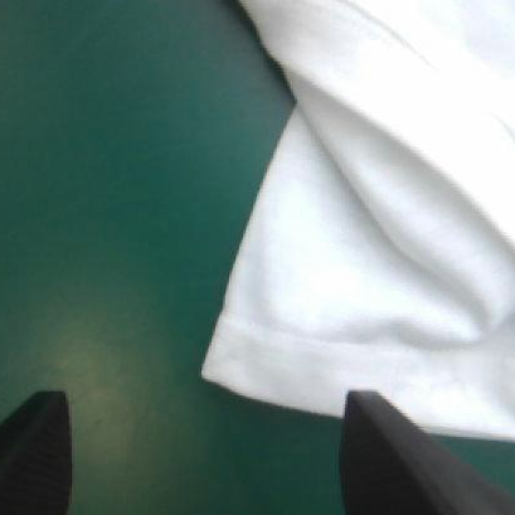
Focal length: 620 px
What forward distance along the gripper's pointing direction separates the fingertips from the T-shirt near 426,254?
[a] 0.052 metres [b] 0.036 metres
[a]
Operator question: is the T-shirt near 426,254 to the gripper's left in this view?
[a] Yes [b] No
[b]
